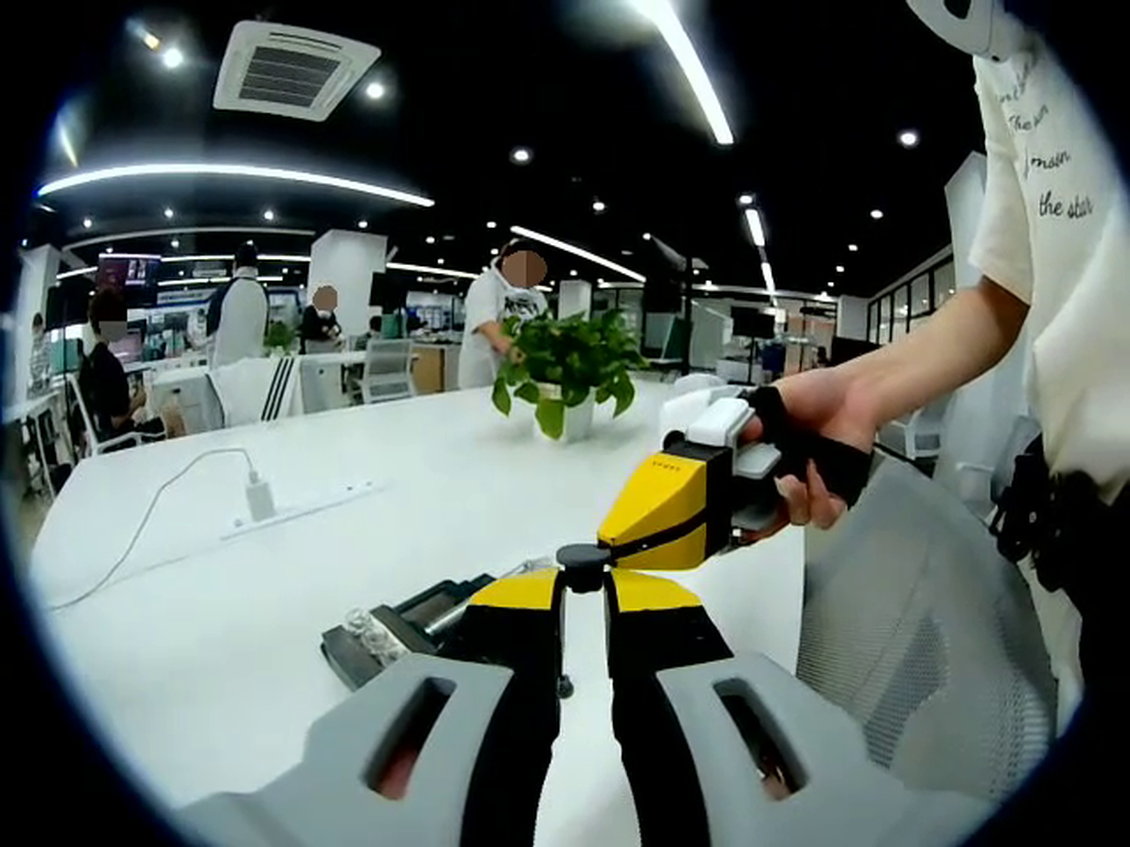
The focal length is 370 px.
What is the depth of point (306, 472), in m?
0.517
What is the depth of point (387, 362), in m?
2.836
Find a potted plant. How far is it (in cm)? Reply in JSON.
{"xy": [571, 362], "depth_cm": 74.6}
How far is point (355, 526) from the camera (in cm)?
39.0
